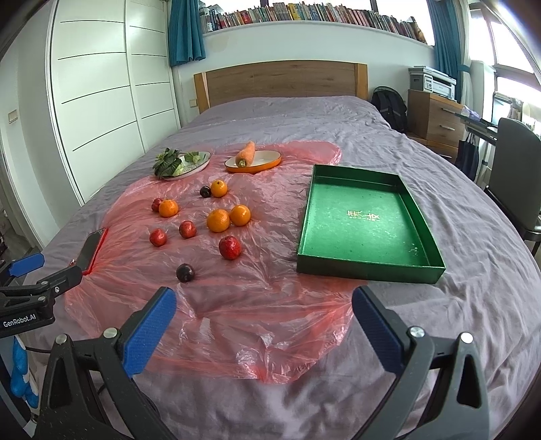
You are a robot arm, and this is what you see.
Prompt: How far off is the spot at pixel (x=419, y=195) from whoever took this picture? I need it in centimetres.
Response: About 39 centimetres.

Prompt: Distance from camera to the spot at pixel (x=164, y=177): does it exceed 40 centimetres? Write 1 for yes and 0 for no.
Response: 1

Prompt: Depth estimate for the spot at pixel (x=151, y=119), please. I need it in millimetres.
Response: About 1382 millimetres.

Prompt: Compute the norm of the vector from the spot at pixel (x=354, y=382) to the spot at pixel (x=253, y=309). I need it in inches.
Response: About 6 inches.

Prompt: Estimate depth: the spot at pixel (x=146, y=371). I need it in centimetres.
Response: About 17 centimetres.

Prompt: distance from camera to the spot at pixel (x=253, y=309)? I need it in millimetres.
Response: About 232 millimetres.

